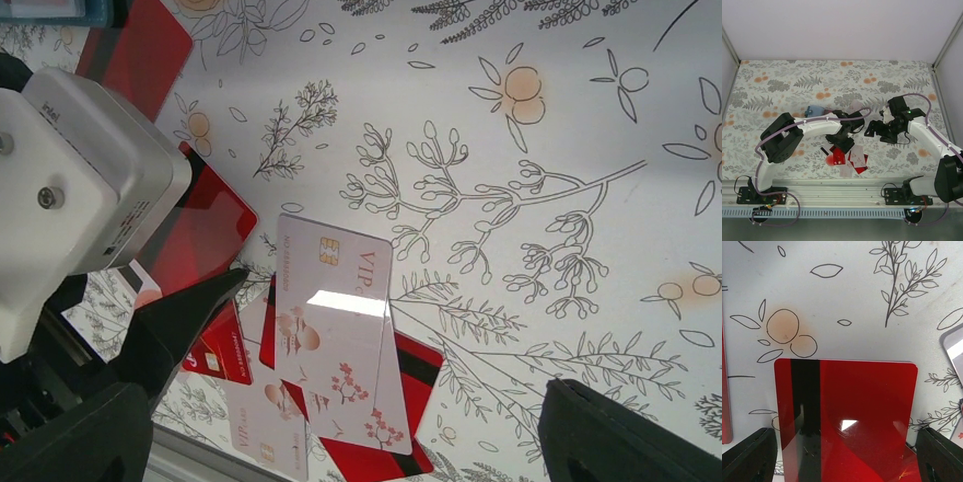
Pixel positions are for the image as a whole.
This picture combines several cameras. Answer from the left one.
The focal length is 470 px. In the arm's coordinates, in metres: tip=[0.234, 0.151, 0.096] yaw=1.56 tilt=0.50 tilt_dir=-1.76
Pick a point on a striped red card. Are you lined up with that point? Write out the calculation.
Striped red card: at (418, 394)
Going straight down, the gripper lands at: (471, 255)
Error right in the image ~ -0.017 m
Error up in the image ~ -0.068 m
Image right, in the arm's axes = (cos(yaw), sin(yaw)) = (cos(1.56), sin(1.56)) = (0.011, 1.000)
Image up, in the arm's axes = (-sin(yaw), cos(yaw)) = (-1.000, 0.011)
Move = error right * image right + error up * image up = -0.017 * (0.011, 1.000) + (-0.068) * (-1.000, 0.011) = (0.068, -0.018) m
New position = tip + move = (0.234, 0.151) + (0.068, -0.018) = (0.302, 0.133) m
Length of the move = sqrt(0.068**2 + (-0.018)**2) = 0.070 m
Lined up (within 0.02 m)? 0.070 >= 0.02, so no
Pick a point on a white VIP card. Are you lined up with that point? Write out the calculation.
White VIP card: at (339, 323)
Going straight down, the gripper lands at: (471, 255)
Error right in the image ~ -0.055 m
Error up in the image ~ -0.043 m
Image right, in the arm's axes = (cos(yaw), sin(yaw)) = (cos(1.56), sin(1.56)) = (0.011, 1.000)
Image up, in the arm's axes = (-sin(yaw), cos(yaw)) = (-1.000, 0.011)
Move = error right * image right + error up * image up = -0.055 * (0.011, 1.000) + (-0.043) * (-1.000, 0.011) = (0.042, -0.055) m
New position = tip + move = (0.234, 0.151) + (0.042, -0.055) = (0.276, 0.096) m
Length of the move = sqrt(0.042**2 + (-0.055)**2) = 0.069 m
Lined up (within 0.02 m)? 0.069 >= 0.02, so no
